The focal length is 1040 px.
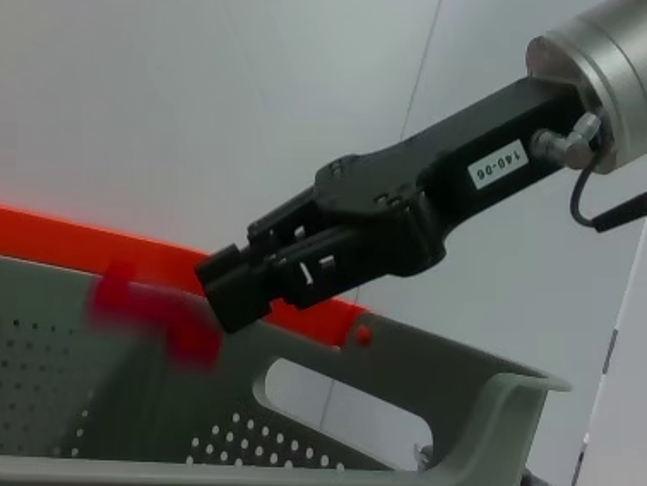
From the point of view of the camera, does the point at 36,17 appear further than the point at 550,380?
Yes

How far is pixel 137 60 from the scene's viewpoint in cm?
53.2

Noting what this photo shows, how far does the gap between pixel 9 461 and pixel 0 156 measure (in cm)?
28.8

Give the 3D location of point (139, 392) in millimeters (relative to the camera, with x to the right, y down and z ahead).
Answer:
(-97, 79, 548)

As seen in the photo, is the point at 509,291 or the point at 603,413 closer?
the point at 509,291

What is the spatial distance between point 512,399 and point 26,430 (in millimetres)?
263

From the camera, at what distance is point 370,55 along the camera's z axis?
2.157ft

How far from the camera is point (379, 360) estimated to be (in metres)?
0.489

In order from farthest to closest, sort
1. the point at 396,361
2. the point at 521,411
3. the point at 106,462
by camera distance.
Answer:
the point at 396,361
the point at 521,411
the point at 106,462

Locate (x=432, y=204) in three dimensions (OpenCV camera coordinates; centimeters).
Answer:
(4.2, -1.5, 40.9)

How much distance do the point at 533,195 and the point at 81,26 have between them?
43.9 centimetres

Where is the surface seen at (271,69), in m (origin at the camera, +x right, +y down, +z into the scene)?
(-0.030, -0.101, 0.599)

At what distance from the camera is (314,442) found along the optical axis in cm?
50.6

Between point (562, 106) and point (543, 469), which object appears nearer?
point (562, 106)

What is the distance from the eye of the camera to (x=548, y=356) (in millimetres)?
907

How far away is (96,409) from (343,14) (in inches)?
10.85

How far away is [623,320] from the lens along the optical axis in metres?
0.978

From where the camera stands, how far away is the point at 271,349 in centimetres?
53.0

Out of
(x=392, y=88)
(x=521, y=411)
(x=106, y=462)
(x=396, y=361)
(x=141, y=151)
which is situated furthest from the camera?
(x=392, y=88)

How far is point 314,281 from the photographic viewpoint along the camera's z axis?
0.426 meters

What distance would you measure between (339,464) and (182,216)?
0.559 ft

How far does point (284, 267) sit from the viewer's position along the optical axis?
426 millimetres

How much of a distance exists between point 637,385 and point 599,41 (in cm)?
62.7
